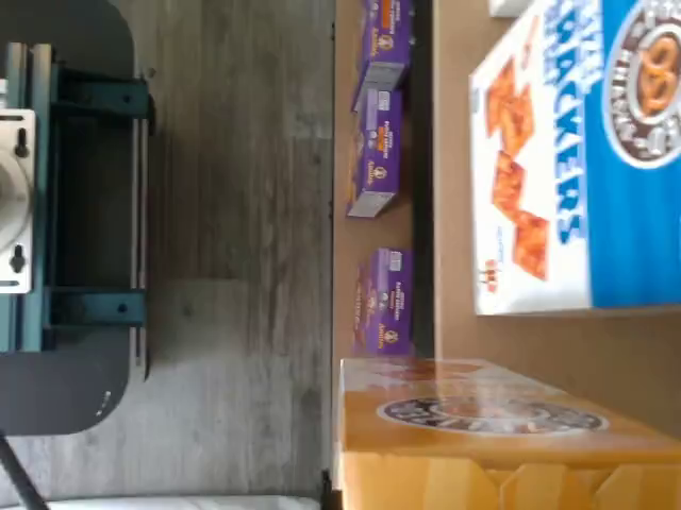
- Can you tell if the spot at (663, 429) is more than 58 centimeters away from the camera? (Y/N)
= N
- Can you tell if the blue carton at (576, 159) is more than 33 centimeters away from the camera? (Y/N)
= N
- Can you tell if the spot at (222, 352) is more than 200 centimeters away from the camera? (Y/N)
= N
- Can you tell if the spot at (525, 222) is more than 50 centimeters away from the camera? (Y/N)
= N
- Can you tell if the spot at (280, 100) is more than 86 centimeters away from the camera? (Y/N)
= Y
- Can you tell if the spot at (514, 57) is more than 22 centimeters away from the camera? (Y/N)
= Y
